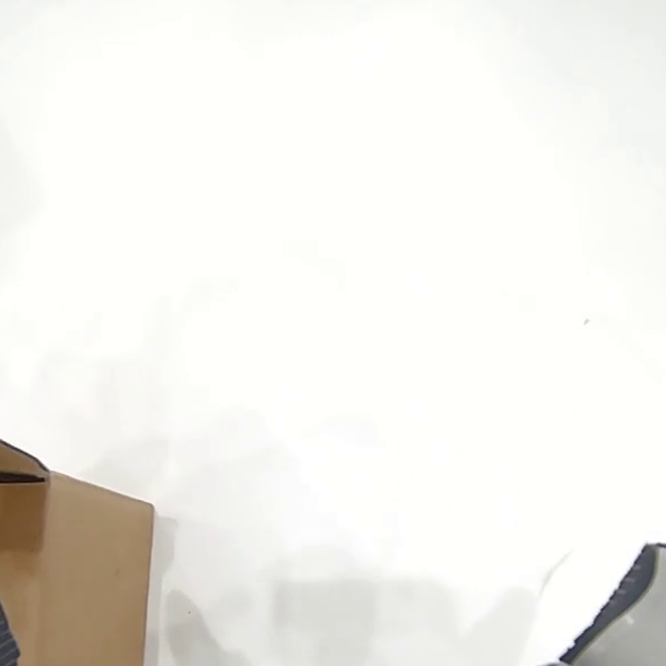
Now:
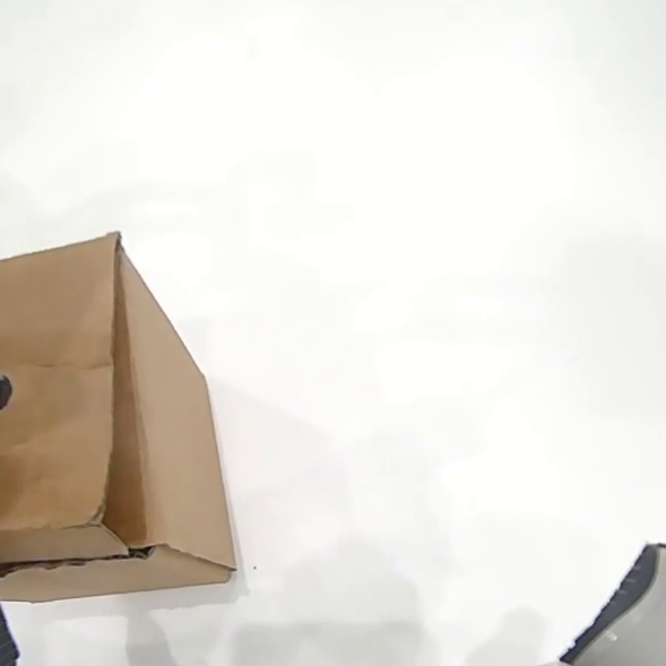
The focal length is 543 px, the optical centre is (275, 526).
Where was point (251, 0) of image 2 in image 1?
[102, 75]
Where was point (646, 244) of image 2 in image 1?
[492, 262]
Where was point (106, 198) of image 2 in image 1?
[4, 296]
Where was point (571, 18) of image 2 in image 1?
[402, 42]
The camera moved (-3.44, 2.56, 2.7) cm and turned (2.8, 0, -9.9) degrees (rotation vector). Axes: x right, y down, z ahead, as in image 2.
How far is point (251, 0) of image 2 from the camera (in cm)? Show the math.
In image 1: (102, 75)
Lens distortion: too large to triangulate
Depth ≈ 23.0 cm
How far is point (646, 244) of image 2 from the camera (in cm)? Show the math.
In image 1: (492, 262)
Lens distortion: too large to triangulate
Depth ≈ 18.9 cm
